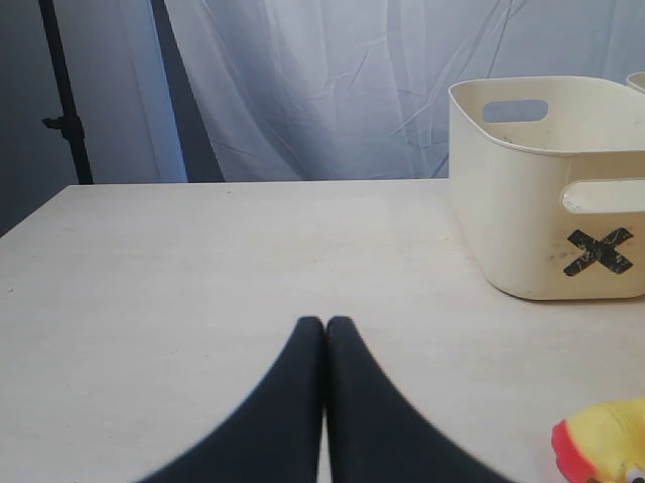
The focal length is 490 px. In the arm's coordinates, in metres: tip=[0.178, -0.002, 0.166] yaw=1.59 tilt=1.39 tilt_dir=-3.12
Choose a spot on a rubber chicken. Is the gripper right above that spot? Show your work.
Rubber chicken: pixel (599, 443)
Where the gripper would land: below the image
Offset right in the image ≈ 0.150 m
Offset up in the image ≈ 0.088 m
Image right, in the arm's axes = (cos(yaw), sin(yaw)) = (cos(1.59), sin(1.59)) = (-0.019, 1.000)
Image up, in the arm's axes = (-sin(yaw), cos(yaw)) = (-1.000, -0.019)
Move = offset right × image right + offset up × image up = 0.150 × (-0.019, 1.000) + 0.088 × (-1.000, -0.019) = (-0.091, 0.148) m
New position = tip + move = (0.178, -0.002) + (-0.091, 0.148) = (0.087, 0.146) m
Length of the move = √((-0.091)² + 0.148²) = 0.174 m
Lined up (within 0.02 m)? 0.174 ≥ 0.02, so no
